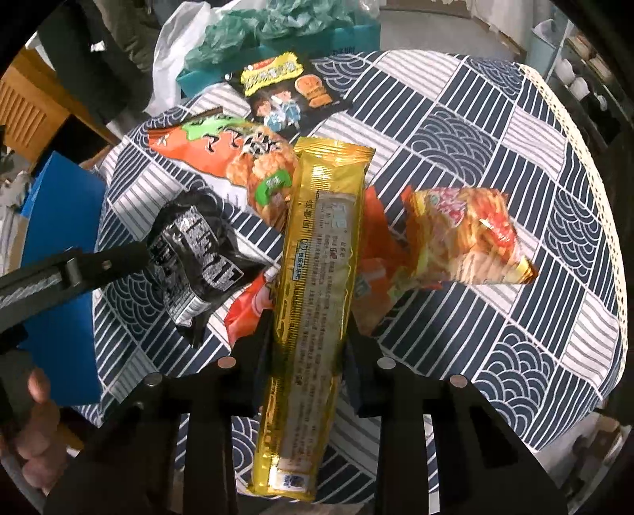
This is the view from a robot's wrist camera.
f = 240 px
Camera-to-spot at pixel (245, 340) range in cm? ~8.9 cm
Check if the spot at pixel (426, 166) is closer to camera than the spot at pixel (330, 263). No
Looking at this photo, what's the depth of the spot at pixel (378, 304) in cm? ~13.1 cm
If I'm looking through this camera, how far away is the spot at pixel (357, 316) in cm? ~13.0 cm
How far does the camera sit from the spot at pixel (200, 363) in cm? ~16.8 cm
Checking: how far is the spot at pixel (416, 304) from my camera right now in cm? ~15.0 cm
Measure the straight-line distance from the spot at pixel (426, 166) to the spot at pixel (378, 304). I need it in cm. ~12.2 cm
